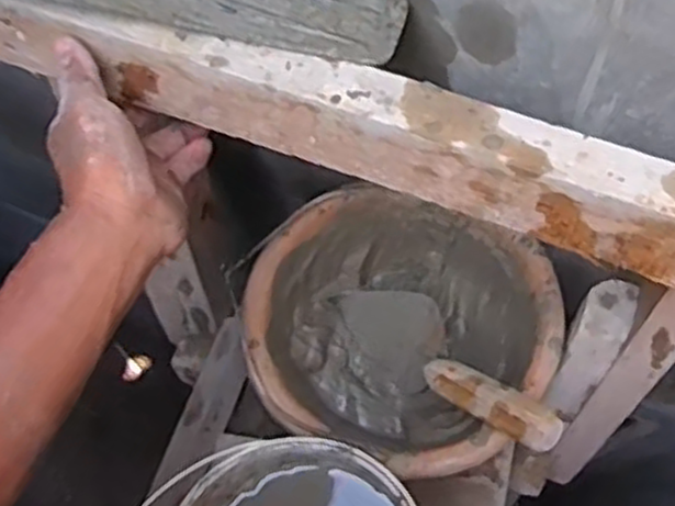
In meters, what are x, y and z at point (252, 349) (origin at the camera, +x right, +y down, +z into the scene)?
(-0.067, 0.079, 0.676)

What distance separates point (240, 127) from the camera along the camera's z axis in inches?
19.44

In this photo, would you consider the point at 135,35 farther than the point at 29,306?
Yes

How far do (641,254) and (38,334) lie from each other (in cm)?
31.4

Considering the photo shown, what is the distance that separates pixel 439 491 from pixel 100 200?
44.8 cm

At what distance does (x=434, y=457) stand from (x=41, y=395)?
0.317m

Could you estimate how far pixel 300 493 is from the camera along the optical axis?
1.258 metres

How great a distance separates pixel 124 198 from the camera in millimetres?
437

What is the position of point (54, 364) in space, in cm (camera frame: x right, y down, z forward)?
(-13.7, 5.6, 41.9)

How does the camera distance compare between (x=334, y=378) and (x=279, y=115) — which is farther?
(x=334, y=378)

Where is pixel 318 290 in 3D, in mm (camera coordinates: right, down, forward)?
(-15, 36, 771)

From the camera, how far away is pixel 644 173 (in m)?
0.418

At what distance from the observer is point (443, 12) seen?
0.494 meters

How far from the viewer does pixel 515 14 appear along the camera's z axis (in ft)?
1.539

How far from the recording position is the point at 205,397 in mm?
851

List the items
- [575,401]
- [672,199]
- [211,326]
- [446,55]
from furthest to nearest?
[211,326] → [575,401] → [446,55] → [672,199]

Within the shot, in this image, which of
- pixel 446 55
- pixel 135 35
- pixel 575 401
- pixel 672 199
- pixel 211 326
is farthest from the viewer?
pixel 211 326

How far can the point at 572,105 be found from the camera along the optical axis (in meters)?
0.531

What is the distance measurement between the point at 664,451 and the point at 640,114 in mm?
1190

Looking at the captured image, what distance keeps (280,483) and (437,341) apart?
0.633 metres

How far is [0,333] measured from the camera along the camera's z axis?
41.6cm

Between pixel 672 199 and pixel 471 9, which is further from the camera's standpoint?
pixel 471 9

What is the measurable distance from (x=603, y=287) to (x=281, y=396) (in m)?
0.270
